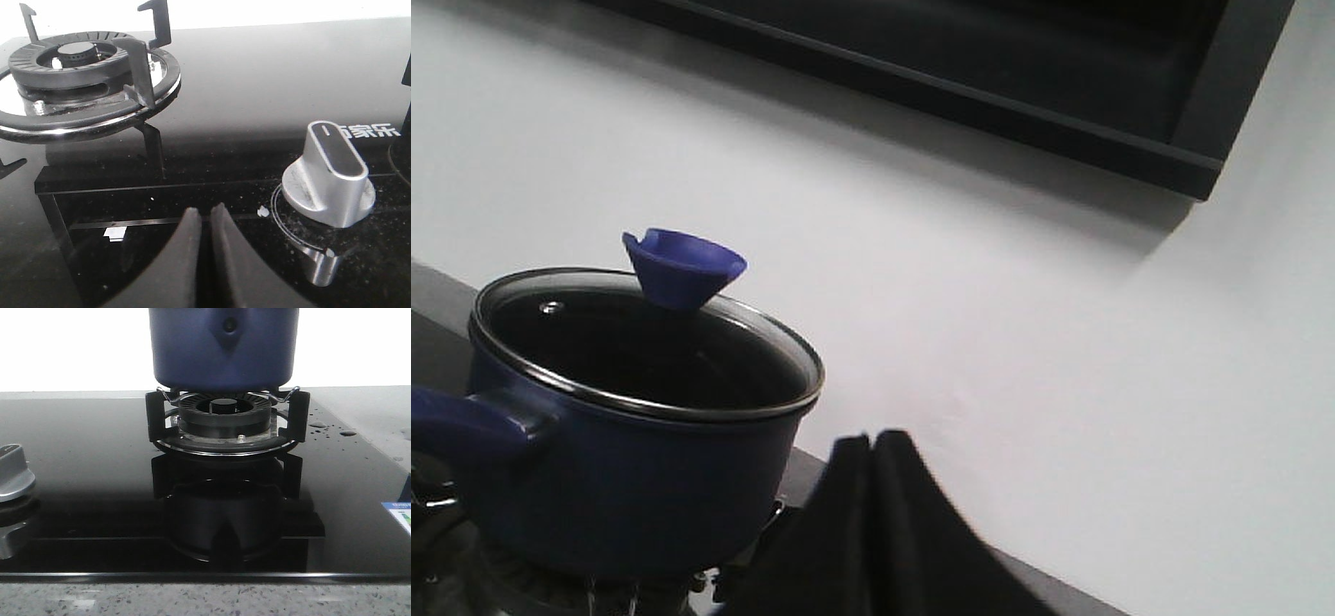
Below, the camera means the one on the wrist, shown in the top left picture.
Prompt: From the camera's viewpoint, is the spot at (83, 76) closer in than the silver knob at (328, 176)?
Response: no

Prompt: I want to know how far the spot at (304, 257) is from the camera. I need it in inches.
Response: 5.6 inches

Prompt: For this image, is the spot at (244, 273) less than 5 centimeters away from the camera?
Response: no

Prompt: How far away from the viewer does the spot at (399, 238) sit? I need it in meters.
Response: 0.149 meters

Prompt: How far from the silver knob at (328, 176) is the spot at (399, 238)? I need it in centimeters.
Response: 5.3 centimeters

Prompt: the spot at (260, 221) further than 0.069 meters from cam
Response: yes

